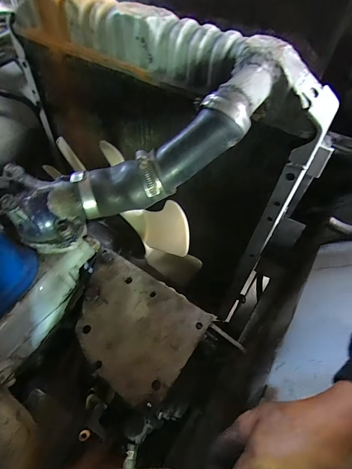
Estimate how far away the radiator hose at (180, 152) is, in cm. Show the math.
Edge pixels: (83, 210), (271, 86)
Actual size ≈ 25.4 cm
Apparent size = √((271 − 83)² + (210 − 86)²) = 225 px
Focal length ≈ 270 px
Distance from the camera = focal length × actual size ÷ apparent size = 270 × 25.4 ÷ 225 = 30.5 cm
